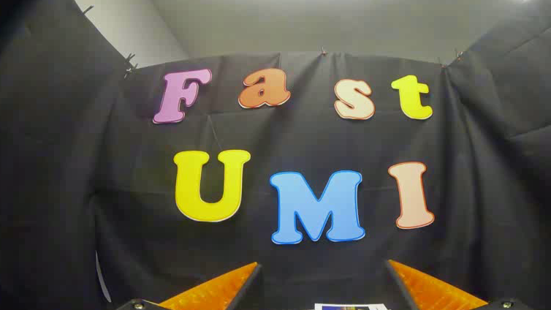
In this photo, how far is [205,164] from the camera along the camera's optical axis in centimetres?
98.6

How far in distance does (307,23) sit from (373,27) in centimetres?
71.2

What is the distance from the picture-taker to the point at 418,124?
0.93 m

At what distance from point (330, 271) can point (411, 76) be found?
1.11 metres

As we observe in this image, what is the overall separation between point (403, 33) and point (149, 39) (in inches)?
110.26

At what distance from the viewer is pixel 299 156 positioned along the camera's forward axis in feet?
3.13

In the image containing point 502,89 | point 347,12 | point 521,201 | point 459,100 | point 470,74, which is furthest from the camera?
point 347,12

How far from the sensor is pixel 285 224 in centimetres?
87.4

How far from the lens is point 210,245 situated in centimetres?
86.7

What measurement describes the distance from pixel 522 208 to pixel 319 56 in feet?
3.88

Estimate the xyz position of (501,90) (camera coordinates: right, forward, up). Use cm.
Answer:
(79.9, 55.4, 30.5)

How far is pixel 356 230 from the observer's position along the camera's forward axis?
2.725ft

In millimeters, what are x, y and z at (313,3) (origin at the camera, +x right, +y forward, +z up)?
(276, 1964, 1784)

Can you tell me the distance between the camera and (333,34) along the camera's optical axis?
7.532ft

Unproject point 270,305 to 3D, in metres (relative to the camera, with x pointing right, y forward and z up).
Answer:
(-0.055, 0.767, -0.669)

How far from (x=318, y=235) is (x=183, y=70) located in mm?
1164

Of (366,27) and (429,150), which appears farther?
(366,27)

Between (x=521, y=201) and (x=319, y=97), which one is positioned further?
(x=319, y=97)

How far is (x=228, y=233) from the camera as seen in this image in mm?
879

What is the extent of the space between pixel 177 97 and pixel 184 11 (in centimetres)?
200.7

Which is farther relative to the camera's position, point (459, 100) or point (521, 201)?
point (459, 100)

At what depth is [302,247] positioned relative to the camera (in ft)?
2.75

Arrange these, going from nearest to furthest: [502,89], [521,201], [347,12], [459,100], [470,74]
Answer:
[521,201], [502,89], [470,74], [459,100], [347,12]
